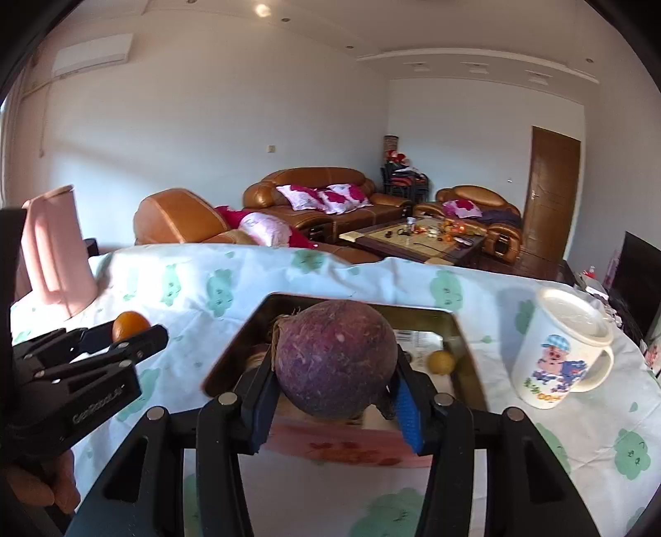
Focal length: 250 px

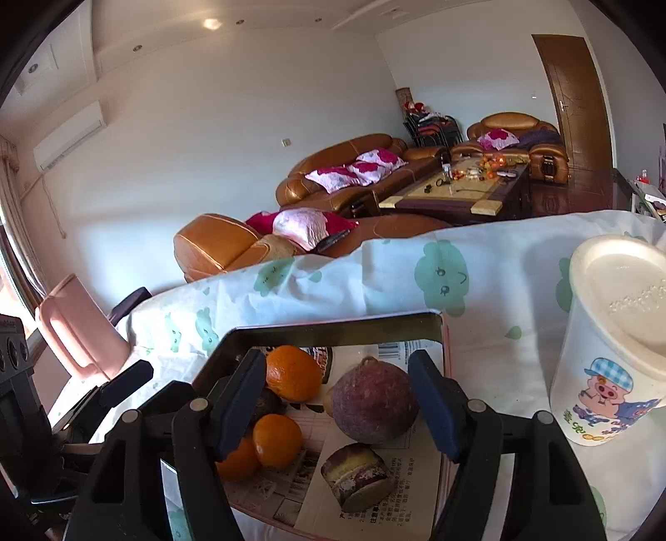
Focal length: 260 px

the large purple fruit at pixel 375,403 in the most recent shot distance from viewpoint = 12.3 cm
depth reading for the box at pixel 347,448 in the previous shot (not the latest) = 13.5 cm
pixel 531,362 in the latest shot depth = 14.1 cm
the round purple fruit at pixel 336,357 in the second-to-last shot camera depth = 8.1 cm
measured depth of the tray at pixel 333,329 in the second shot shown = 20.2 cm
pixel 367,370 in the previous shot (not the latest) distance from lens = 8.1 cm
